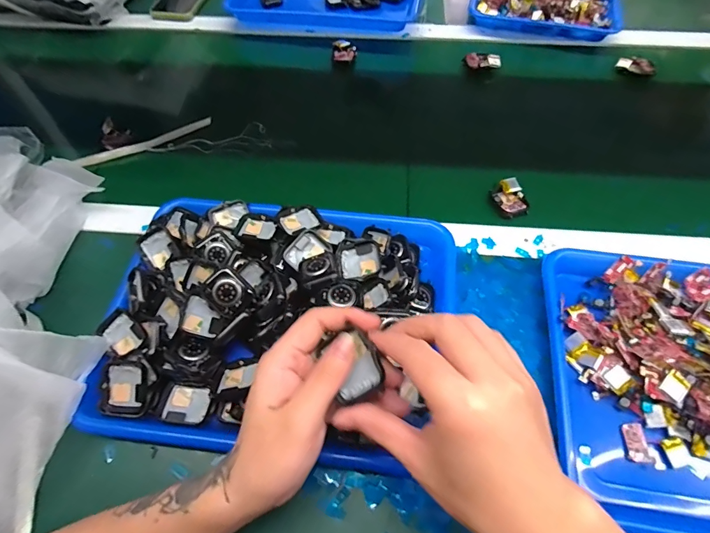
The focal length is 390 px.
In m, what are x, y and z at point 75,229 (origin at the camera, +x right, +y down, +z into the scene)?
(-0.323, -0.042, 0.447)

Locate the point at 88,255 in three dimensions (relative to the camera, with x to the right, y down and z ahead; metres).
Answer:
(-0.305, -0.013, 0.443)

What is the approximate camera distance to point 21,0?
2.273ft

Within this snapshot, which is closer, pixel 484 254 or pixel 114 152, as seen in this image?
pixel 484 254

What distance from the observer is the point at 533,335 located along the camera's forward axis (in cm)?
39.3

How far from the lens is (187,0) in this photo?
81.5 centimetres

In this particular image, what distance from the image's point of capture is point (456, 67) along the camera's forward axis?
2.050 feet

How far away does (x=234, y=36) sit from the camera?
69.6 cm

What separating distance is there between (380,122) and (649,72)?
0.416 meters

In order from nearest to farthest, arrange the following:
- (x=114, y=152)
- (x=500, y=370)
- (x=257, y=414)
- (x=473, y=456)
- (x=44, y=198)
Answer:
(x=473, y=456) < (x=500, y=370) < (x=257, y=414) < (x=44, y=198) < (x=114, y=152)

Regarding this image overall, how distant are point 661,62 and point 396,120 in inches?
24.78

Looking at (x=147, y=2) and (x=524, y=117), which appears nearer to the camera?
(x=524, y=117)

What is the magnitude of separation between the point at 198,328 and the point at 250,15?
57.5 cm

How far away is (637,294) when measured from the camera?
0.376 metres

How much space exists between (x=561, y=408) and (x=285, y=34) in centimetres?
70.8

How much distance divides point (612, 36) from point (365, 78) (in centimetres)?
40.7

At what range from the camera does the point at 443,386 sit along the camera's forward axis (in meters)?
0.197

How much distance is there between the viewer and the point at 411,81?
0.630 meters

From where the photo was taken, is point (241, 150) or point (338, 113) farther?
point (338, 113)

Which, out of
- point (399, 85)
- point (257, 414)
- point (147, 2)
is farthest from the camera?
point (147, 2)

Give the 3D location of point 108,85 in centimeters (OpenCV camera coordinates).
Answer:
(-50.8, -37.4, 79.7)

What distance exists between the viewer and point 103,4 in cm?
65.5

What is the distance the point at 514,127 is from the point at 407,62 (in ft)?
0.706
